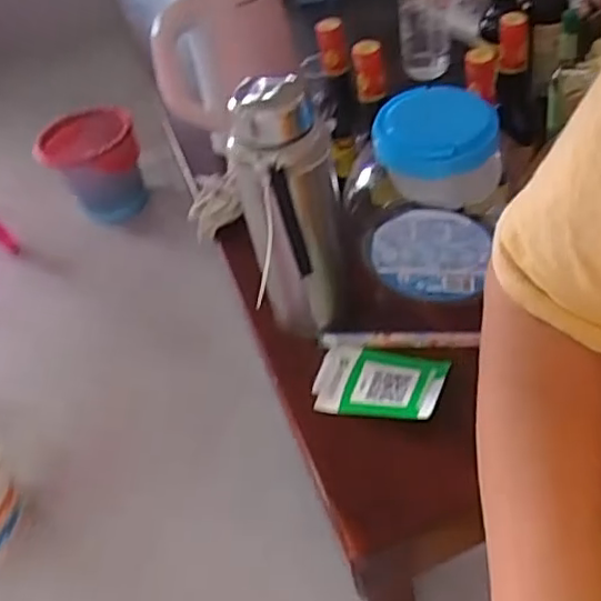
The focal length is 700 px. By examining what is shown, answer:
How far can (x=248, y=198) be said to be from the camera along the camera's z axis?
0.624m

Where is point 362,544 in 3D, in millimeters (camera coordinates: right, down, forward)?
(53, 199, 598)

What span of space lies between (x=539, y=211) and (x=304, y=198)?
35.3 centimetres

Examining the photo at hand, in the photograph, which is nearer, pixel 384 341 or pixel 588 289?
pixel 588 289

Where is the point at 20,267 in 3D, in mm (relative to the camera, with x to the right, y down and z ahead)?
(-789, -103, 2086)

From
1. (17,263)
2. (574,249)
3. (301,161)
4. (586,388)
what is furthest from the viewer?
(17,263)

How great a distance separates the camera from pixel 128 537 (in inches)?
48.00

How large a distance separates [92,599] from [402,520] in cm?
75.8

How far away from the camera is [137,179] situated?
1.965 m

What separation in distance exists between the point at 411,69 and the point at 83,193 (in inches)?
46.86

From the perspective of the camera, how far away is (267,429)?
1.245 meters

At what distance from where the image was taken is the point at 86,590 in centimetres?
118.9

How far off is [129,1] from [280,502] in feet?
4.083

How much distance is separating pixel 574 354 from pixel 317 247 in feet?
1.272

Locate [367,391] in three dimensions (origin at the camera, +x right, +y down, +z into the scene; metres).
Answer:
(0.067, 0.089, 0.699)

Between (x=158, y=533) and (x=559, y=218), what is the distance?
1.062 metres

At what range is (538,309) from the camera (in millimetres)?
312

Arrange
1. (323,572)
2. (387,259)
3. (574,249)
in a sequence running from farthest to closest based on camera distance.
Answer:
(323,572) → (387,259) → (574,249)

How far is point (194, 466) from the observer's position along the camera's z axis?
4.150 ft

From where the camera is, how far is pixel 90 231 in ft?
6.782

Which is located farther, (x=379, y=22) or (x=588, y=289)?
(x=379, y=22)

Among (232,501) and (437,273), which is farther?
(232,501)

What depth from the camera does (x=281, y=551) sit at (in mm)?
1184
